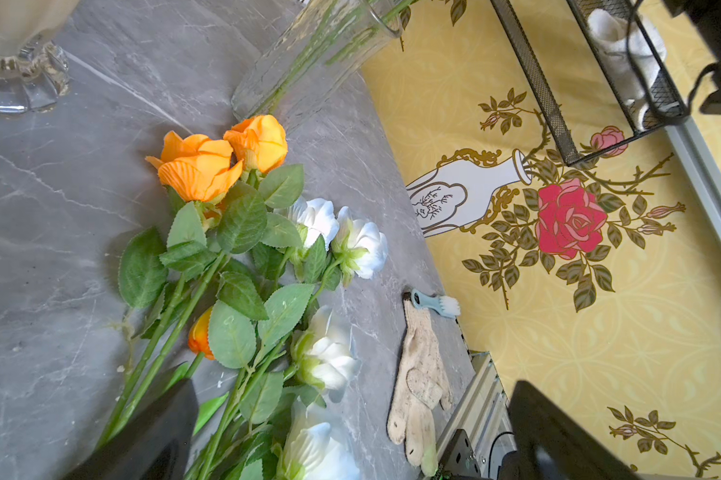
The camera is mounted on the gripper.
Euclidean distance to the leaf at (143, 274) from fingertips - 21 cm
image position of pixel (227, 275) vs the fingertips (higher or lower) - higher
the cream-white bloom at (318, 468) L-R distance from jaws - 2 cm left
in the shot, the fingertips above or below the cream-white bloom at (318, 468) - above
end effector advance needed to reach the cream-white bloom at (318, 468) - 7 cm
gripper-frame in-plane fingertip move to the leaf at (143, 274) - 15 cm left / 6 cm down
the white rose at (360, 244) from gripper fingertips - 30 cm
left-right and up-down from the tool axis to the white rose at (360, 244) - 2 cm right / 12 cm down
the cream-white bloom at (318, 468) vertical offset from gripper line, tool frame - 18 cm down
